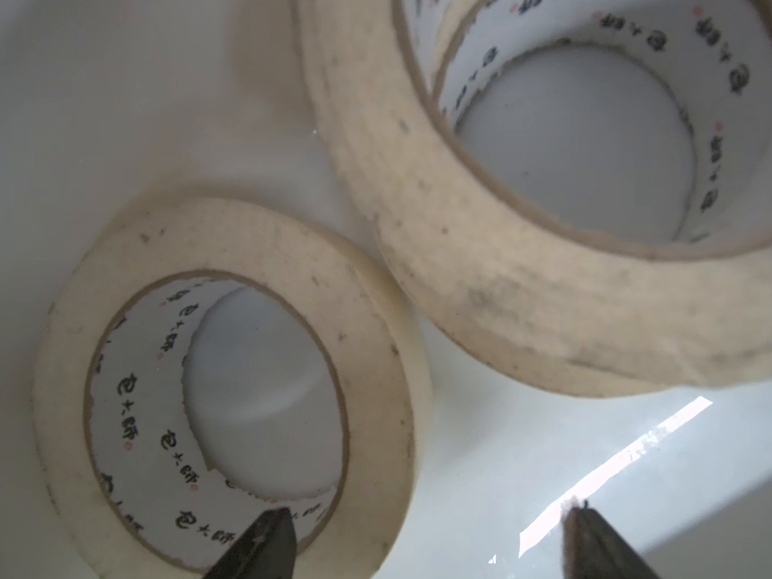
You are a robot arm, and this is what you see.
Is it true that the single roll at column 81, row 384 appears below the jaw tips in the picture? No.
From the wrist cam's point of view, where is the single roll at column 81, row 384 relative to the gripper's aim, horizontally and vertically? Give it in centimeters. Left 9.9cm, up 2.1cm.
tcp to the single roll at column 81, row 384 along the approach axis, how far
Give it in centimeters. 2.6cm.
